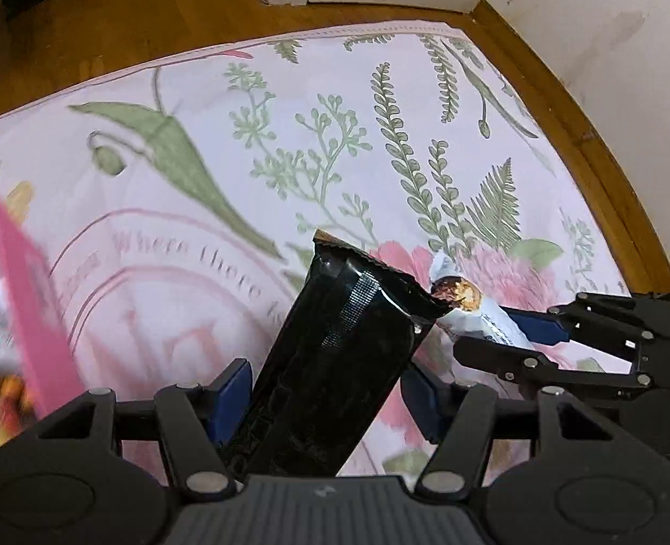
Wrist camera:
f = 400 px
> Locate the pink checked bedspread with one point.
I can't tell, because I don't see any pink checked bedspread.
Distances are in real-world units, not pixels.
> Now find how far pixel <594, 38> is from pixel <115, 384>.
Around 169.9 centimetres.
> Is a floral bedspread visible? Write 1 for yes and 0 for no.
1
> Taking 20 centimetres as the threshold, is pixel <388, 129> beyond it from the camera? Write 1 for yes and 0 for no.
1
